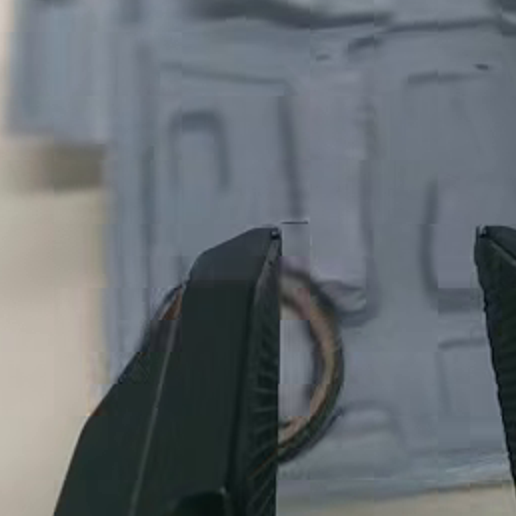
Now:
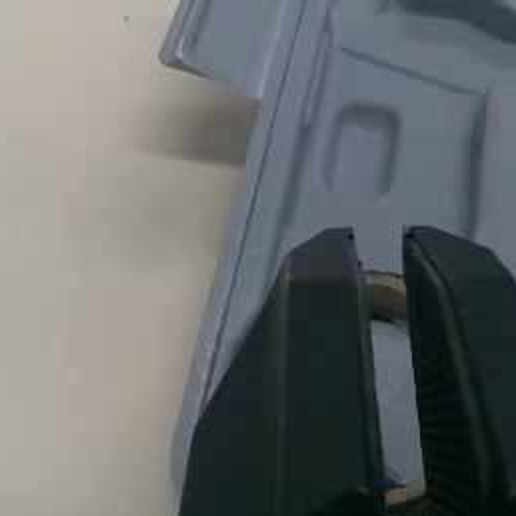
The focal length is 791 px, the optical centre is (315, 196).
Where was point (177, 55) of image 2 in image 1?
[18, 124]
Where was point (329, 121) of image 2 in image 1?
[164, 137]
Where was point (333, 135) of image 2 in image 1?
[170, 148]
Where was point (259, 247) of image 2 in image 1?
[136, 269]
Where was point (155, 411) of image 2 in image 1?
[86, 415]
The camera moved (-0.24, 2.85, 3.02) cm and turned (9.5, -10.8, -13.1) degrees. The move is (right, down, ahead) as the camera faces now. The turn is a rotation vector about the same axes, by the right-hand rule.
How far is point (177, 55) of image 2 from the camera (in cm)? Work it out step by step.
Same point in image 1: (18, 124)
Lens distortion: small
Without the rotation = (18, 124) rotated by (-9.5, 10.8, 13.1) degrees = (187, 210)
Shift in y = 210 - 55 = 155 px
Pixels from centre = 210 - 196 = 14 px
Depth = (focal length * move down - pixels from centre * move ahead) / shift = (791 * 2.85 - 14 * 3.02) / 155 = (2254.35 - 42.28) / 155 = 2212.07 / 155 = 14.3 cm
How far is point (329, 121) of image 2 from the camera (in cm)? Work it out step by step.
Same point in image 1: (164, 137)
Lens distortion: small
Without the rotation = (164, 137) rotated by (-9.5, 10.8, 13.1) degrees = (316, 252)
Shift in y = 252 - 121 = 131 px
Pixels from centre = 252 - 196 = 56 px
Depth = (focal length * move down - pixels from centre * move ahead) / shift = (791 * 2.85 - 56 * 3.02) / 131 = (2254.35 - 169.12) / 131 = 2085.23 / 131 = 15.9 cm
